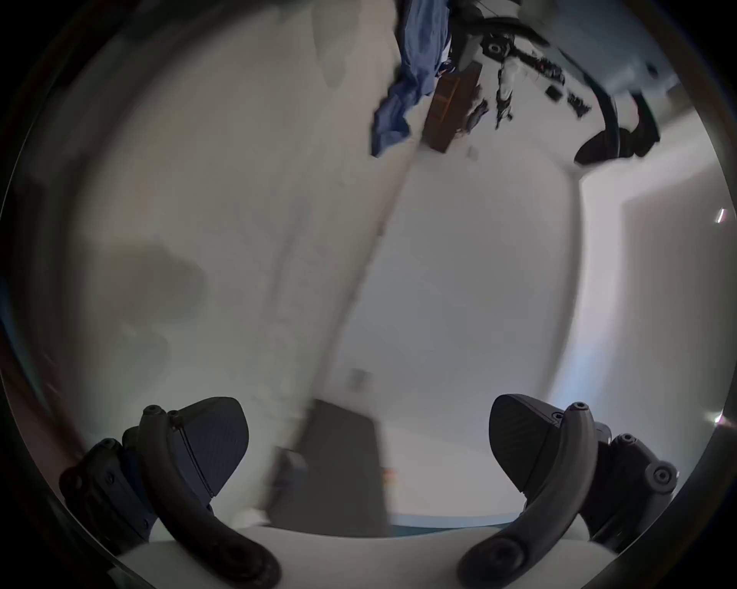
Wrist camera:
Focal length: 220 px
Range to pixel (533, 192)?
A) 2 ft
B) 3 ft
C) 6 ft
D) 4 ft
Answer: D) 4 ft
Depth of pixel (473, 194) from the viewer?
A) 15 ft
B) 2 ft
C) 4 ft
D) 8 ft
Answer: C) 4 ft
What distance is pixel (548, 211) from the camera at?
A) 4 ft
B) 2 ft
C) 9 ft
Answer: A) 4 ft
Tell me how far it is between pixel (533, 192) and pixel (413, 388).
A) 11 ft
B) 6 ft
Answer: B) 6 ft
What is the depth value of pixel (533, 184)?
A) 4 ft
B) 3 ft
Answer: A) 4 ft
